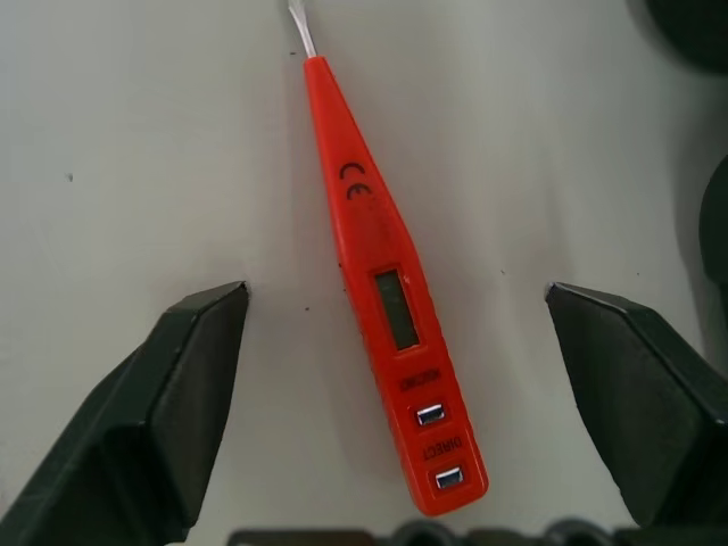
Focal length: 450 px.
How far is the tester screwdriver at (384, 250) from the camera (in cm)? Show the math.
True span ≈ 1.6 cm
Endpoints: (340, 265), (412, 242)
Span in pixels = sqrt((412 - 340)^2 + (265 - 242)^2) = 76 px
Depth = focal length * true span / span in pixels = 450 * 1.6 / 76 = 9.5 cm
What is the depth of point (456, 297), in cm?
10.8
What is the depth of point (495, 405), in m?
0.107
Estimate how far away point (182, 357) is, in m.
0.067
